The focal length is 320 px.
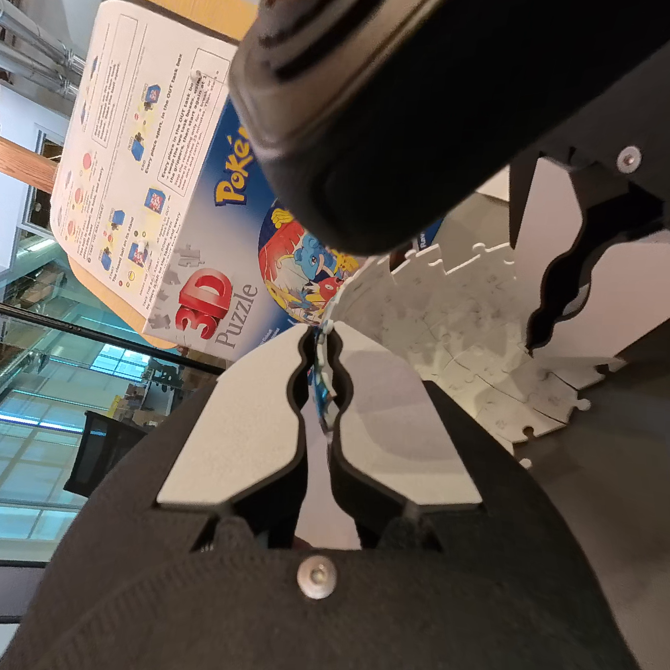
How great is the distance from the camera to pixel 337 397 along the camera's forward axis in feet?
0.351

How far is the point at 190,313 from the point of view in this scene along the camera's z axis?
23.8 cm

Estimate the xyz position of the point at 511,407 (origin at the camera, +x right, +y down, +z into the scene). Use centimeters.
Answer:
(9.4, 4.0, 17.6)

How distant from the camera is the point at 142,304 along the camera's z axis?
37.2 centimetres

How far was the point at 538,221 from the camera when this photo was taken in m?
0.125

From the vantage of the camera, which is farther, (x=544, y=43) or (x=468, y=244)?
(x=468, y=244)

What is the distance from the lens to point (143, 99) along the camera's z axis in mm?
346

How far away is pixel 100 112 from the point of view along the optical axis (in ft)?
1.219

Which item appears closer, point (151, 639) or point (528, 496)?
point (151, 639)

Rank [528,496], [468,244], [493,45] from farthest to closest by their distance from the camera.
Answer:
[468,244] → [528,496] → [493,45]

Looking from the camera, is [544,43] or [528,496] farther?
[528,496]

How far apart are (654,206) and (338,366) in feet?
0.382

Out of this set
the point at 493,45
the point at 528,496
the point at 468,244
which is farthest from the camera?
the point at 468,244

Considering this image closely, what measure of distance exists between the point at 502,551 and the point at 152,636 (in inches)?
2.17

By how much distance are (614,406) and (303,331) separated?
143 mm

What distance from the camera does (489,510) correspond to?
0.201 ft

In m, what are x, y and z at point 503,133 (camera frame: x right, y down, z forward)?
(0.019, -0.023, 0.040)

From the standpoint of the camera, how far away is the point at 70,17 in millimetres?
3138

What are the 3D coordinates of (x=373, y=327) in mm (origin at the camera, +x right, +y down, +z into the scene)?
(20, -3, 181)

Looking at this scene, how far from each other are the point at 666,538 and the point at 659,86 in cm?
14.5

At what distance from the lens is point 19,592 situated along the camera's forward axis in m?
1.138

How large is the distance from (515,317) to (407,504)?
14.8 centimetres

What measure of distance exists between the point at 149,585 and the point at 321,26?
0.077 m
